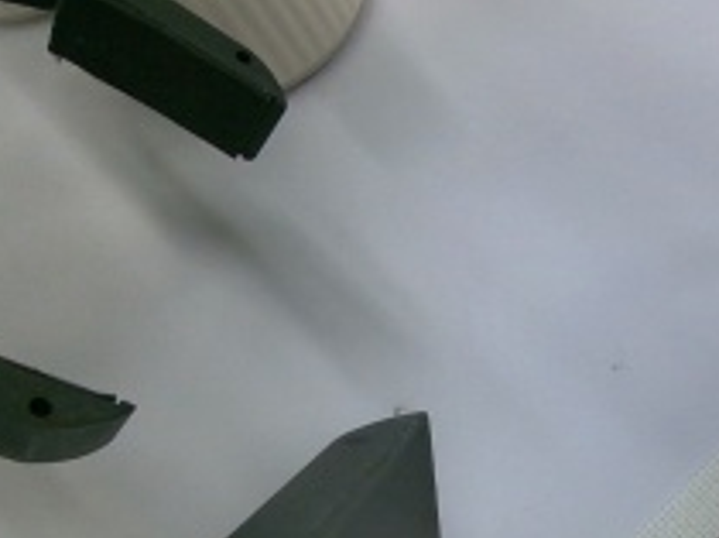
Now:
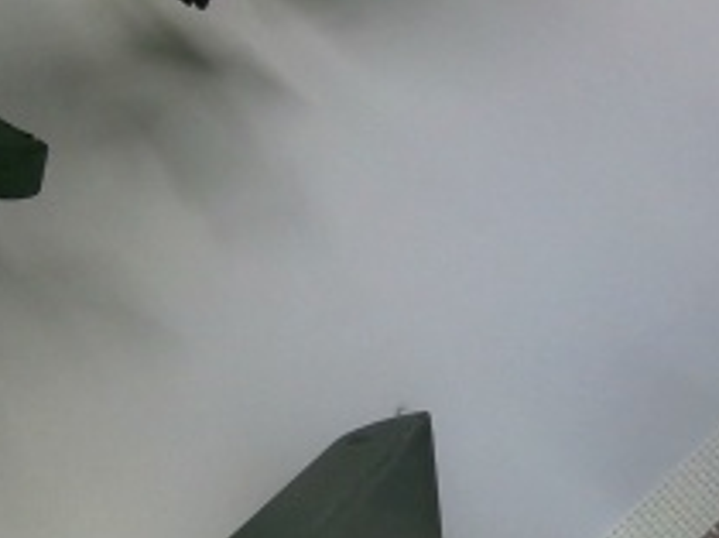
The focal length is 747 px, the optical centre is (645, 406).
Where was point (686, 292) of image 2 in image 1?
[493, 519]
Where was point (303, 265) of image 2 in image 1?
[130, 478]
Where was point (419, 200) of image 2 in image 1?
[245, 411]
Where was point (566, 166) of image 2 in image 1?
[386, 380]
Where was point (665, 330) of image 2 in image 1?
out of view
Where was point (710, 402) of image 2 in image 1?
out of view
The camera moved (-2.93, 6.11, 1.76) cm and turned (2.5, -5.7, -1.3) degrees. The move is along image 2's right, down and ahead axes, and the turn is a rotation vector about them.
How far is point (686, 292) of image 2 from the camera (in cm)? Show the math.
Same point in image 1: (493, 519)
Lens distortion: small
Without the rotation = (493, 519) rotated by (-2.5, 5.7, 1.3) degrees = (565, 548)
Shift in y = 548 − 292 = 256 px
Pixels from centre = 548 − 406 = 142 px
Depth = (focal length × move down − pixels from centre × move ahead) ÷ shift = (747 × 6.11 − 142 × 1.76) ÷ 256 = (4564.17 − 249.92) ÷ 256 = 4314.25 ÷ 256 = 16.9 cm
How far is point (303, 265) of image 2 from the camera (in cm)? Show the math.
Same point in image 1: (130, 478)
Lens distortion: small
Without the rotation = (130, 478) rotated by (-2.5, 5.7, 1.3) degrees = (229, 495)
Shift in y = 495 − 265 = 230 px
Pixels from centre = 495 − 406 = 89 px
Depth = (focal length × move down − pixels from centre × move ahead) ÷ shift = (747 × 6.11 − 89 × 1.76) ÷ 230 = (4564.17 − 156.64) ÷ 230 = 4407.53 ÷ 230 = 19.2 cm
